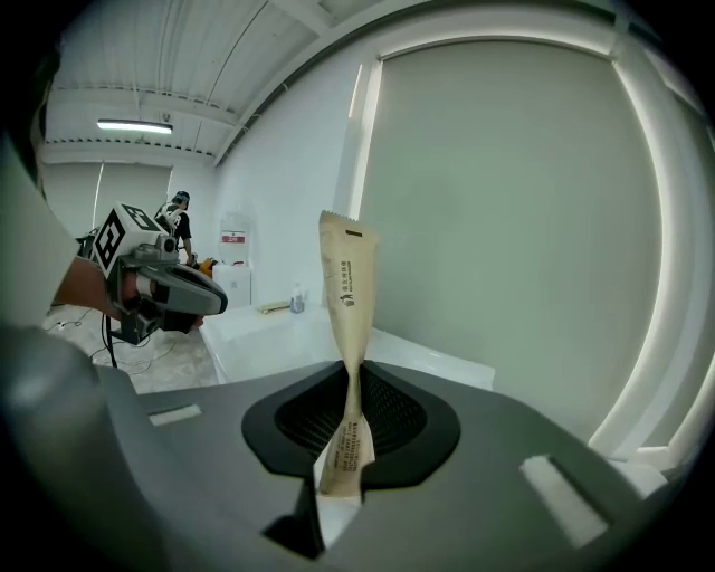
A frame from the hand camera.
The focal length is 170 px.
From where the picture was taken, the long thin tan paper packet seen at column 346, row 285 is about 10.9 cm away.
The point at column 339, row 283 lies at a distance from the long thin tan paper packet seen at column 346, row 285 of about 0.5 cm.
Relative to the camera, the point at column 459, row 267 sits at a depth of 59.1 cm.
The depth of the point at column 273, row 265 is 108.6 cm.
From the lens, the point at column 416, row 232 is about 68.0 cm away.
